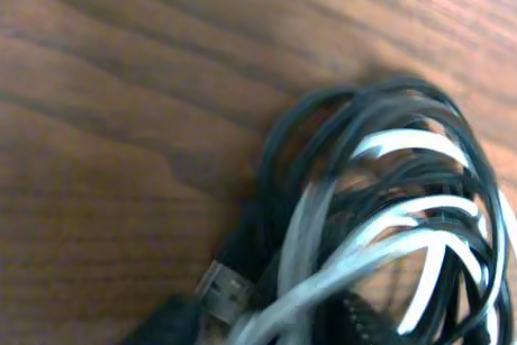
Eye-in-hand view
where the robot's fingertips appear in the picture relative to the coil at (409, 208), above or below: below
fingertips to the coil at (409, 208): 1.6 inches right, then 0.8 inches up, then 0.7 inches forward
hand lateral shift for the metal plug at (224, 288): 0.4 inches left
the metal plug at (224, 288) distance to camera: 3.9 inches
